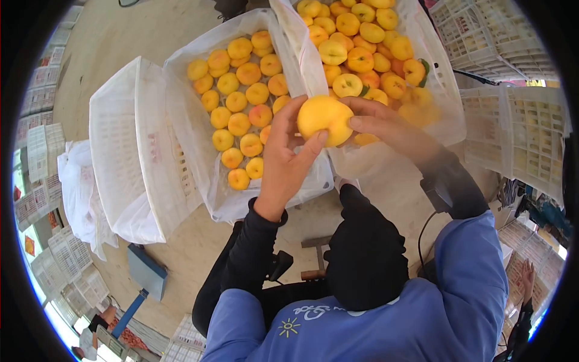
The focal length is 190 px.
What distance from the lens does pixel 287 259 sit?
1.070 ft

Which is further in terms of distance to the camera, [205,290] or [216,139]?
[216,139]

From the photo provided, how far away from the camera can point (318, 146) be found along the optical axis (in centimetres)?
22.4

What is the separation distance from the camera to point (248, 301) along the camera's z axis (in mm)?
240

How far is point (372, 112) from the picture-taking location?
0.730ft

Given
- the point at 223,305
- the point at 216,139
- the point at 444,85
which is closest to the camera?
the point at 223,305

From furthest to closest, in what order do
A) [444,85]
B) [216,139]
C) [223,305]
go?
[216,139]
[444,85]
[223,305]

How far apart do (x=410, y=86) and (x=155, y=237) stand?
852mm

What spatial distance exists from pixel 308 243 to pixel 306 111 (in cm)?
57.1

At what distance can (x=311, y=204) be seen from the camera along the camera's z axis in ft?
2.22

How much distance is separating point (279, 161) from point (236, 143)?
397mm

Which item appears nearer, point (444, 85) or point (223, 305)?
point (223, 305)

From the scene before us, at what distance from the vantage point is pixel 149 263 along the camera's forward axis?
74.2cm

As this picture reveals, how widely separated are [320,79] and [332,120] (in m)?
0.12

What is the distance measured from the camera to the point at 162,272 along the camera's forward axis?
0.75 m

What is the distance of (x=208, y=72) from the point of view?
47.0 cm

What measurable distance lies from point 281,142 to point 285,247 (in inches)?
22.98

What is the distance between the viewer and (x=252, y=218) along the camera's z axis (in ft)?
0.84

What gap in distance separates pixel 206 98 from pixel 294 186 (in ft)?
1.56

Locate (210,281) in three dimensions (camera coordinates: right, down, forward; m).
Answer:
(-0.196, 0.238, 0.350)

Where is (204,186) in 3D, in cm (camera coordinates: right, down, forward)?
(-25.5, 2.0, 47.9)

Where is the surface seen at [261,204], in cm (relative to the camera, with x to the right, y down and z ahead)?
(-4.5, 3.4, 24.6)
